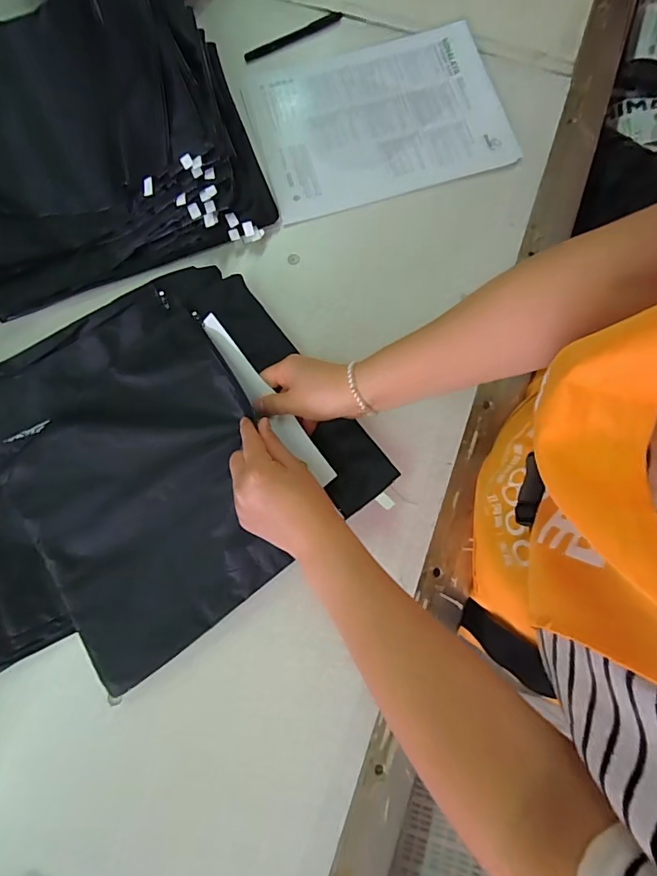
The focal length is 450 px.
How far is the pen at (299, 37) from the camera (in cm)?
59.1
